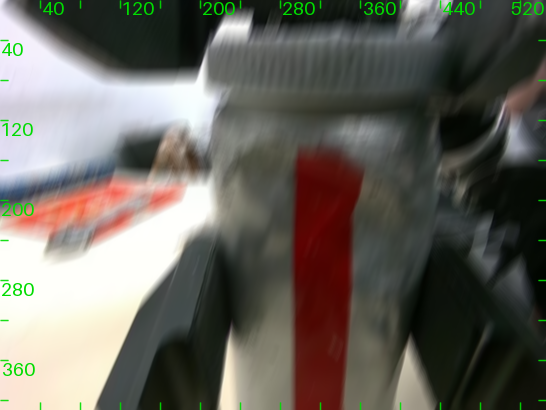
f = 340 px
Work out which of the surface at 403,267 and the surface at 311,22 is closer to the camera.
surface at 403,267

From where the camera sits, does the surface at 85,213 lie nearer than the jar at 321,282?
No.

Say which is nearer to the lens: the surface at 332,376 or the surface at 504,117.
surface at 332,376

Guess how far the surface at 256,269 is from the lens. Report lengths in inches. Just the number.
2.8

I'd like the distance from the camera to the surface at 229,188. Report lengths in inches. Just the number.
2.7

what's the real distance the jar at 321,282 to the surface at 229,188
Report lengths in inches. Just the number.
1.0

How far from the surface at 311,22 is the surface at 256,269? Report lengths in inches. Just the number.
2.9

